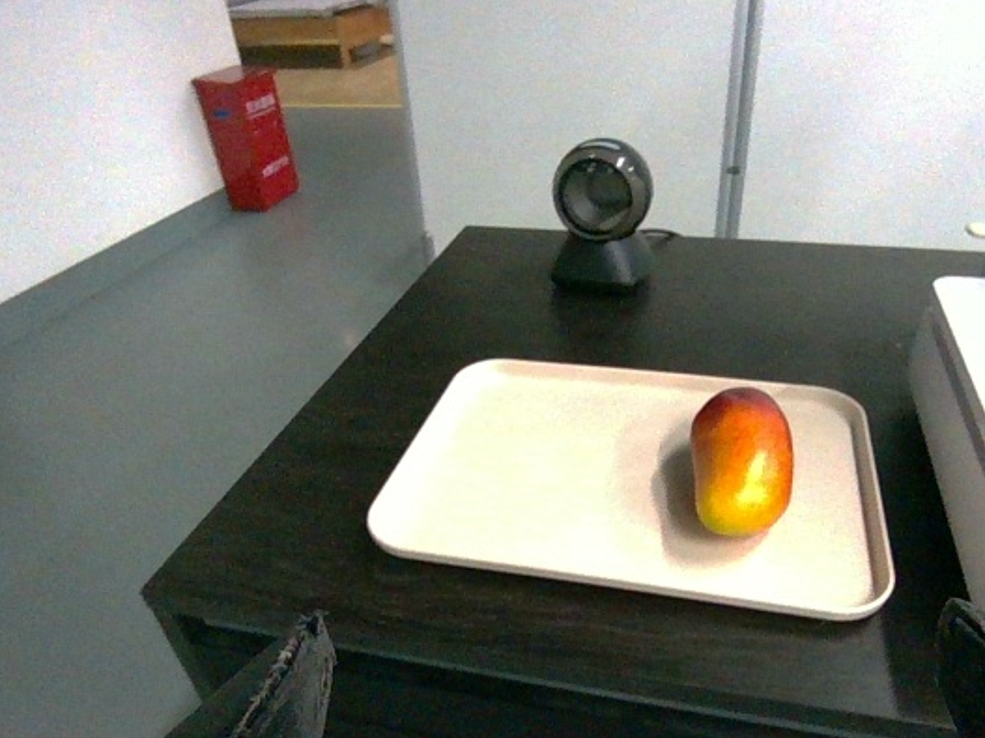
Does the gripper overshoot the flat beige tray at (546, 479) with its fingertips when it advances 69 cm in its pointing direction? Yes
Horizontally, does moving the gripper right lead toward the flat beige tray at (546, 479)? No
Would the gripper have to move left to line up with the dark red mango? No
